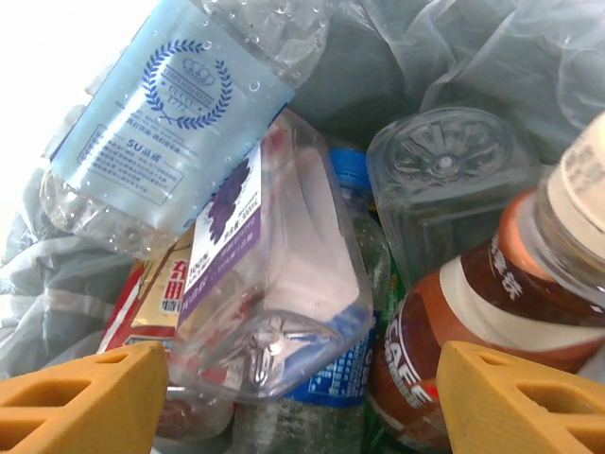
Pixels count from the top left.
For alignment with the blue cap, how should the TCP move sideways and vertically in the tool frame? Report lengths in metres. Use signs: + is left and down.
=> [-0.021, -0.020]
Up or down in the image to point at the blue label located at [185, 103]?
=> up
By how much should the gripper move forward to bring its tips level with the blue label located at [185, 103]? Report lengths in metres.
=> 0.062
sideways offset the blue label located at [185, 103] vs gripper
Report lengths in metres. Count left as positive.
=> 0.040
